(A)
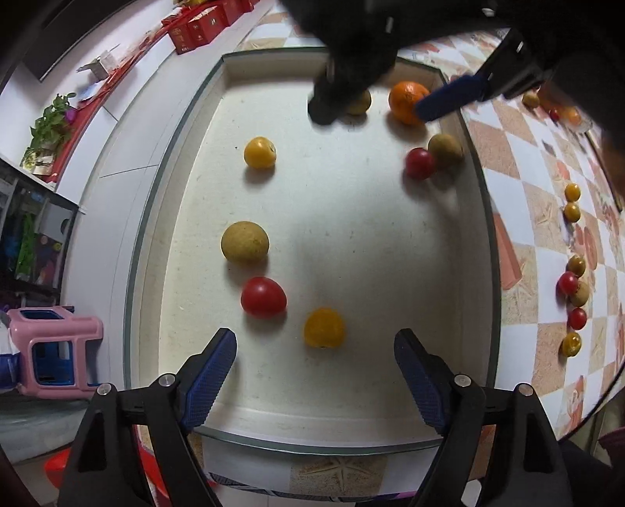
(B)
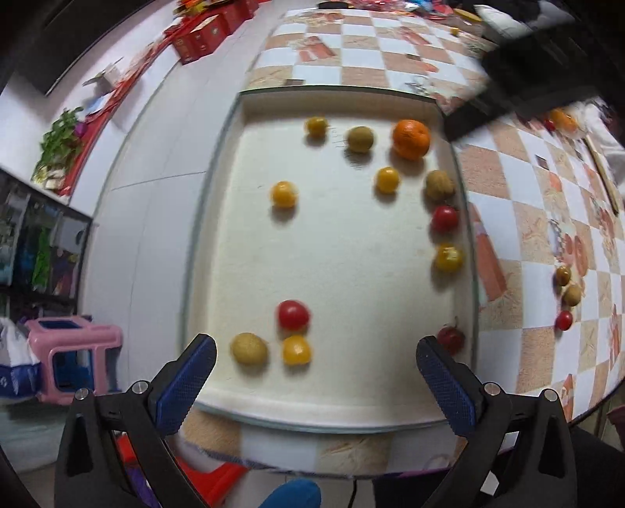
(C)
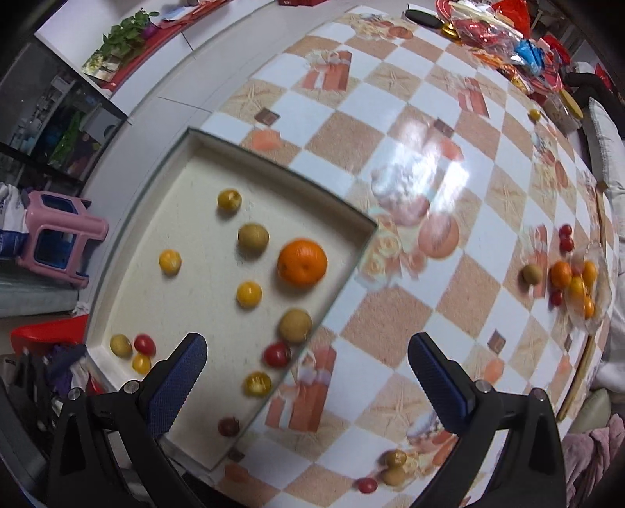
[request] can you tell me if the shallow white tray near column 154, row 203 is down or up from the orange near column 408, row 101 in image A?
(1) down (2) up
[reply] 1
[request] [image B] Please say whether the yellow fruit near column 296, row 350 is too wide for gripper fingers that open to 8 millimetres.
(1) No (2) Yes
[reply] 2
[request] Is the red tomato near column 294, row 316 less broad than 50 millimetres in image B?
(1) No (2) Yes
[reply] 2
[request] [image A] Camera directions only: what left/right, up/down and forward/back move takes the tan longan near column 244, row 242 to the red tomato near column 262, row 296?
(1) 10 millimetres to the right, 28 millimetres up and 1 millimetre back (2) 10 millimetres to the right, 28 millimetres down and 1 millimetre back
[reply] 2
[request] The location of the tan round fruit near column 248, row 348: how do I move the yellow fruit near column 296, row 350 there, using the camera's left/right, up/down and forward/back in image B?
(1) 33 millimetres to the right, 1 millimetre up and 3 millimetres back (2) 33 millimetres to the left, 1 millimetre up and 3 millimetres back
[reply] 2
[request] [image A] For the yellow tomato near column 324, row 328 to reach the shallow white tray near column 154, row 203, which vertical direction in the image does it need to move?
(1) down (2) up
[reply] 2
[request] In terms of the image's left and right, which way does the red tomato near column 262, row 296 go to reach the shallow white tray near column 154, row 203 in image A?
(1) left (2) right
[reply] 1
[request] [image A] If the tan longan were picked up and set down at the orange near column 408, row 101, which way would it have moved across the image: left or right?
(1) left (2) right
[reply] 2
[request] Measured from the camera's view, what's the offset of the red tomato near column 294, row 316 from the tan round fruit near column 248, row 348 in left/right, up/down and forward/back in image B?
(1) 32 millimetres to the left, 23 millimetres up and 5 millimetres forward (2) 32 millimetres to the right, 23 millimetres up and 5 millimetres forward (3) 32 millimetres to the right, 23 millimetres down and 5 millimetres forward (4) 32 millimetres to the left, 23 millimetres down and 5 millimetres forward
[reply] 2
